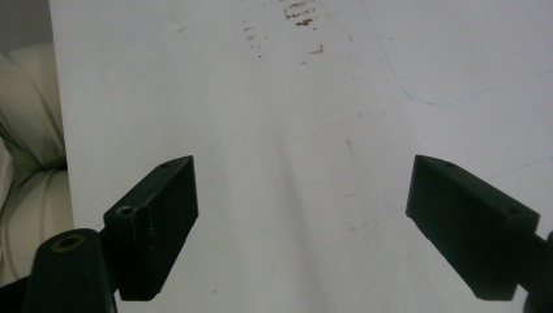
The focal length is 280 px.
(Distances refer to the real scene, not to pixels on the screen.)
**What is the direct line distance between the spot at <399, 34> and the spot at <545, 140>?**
Somewhere around 15.4 centimeters.

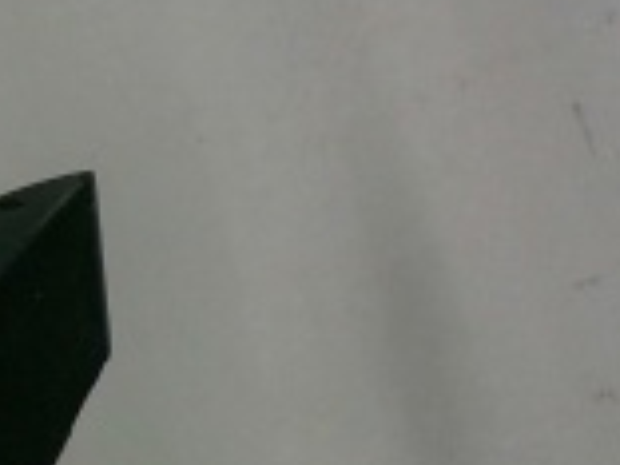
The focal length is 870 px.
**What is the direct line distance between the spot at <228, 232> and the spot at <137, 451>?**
Somewhere around 5.7 centimeters.

